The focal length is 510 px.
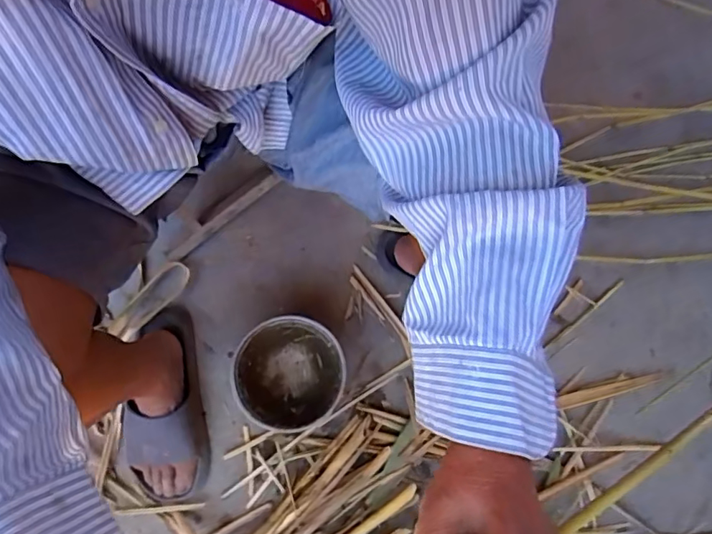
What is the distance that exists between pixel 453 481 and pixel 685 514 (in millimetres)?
732

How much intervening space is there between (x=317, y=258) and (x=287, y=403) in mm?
238

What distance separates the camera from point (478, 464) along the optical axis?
285 millimetres

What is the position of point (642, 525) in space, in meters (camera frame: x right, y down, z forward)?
(0.441, 0.397, 0.782)

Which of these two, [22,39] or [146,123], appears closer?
[22,39]

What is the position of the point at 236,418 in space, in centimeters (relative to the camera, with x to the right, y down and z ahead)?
(-18.1, 23.0, 76.9)

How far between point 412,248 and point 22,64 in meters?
0.634

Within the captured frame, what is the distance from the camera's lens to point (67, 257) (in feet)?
1.381

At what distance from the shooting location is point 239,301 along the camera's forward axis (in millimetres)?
811

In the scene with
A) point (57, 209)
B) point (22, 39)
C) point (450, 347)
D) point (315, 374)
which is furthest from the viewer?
point (315, 374)

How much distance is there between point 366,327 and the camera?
82.6 cm

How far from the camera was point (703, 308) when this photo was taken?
2.915 feet

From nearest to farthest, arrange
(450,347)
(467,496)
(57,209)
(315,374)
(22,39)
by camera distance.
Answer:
(22,39) < (467,496) < (450,347) < (57,209) < (315,374)

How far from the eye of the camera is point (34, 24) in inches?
9.24

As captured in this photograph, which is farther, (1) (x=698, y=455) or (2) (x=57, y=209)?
(1) (x=698, y=455)

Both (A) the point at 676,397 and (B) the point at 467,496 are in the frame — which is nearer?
(B) the point at 467,496

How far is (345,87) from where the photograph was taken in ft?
1.218

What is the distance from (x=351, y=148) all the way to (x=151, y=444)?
0.516 meters

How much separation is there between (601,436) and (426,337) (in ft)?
2.077

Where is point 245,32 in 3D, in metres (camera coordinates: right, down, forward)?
(-0.066, -0.140, 0.303)

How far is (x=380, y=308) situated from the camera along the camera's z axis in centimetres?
83.0

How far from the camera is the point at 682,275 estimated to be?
2.924 ft

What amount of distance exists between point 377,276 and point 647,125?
2.026 ft
